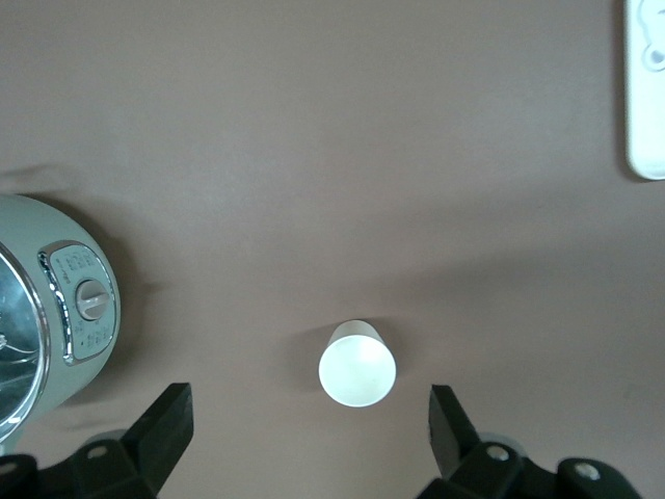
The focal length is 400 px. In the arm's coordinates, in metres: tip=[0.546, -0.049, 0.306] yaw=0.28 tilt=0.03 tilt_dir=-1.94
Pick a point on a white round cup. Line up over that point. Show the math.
White round cup: pixel (356, 366)
Where the gripper would land: (331, 277)
Error right in the image ≈ 0.026 m
Error up in the image ≈ -0.077 m
Image right, in the arm's axes = (cos(yaw), sin(yaw)) = (cos(0.28), sin(0.28)) = (0.961, 0.276)
Image up, in the arm's axes = (-sin(yaw), cos(yaw)) = (-0.276, 0.961)
Move = error right × image right + error up × image up = 0.026 × (0.961, 0.276) + (-0.077) × (-0.276, 0.961) = (0.046, -0.067) m
Target = tip + move = (0.546, -0.049) + (0.046, -0.067) = (0.592, -0.116) m
Length of the move = √(0.046² + (-0.067)²) = 0.081 m
Lined up to begin with (within 0.02 m)? 0.081 ≥ 0.02, so no
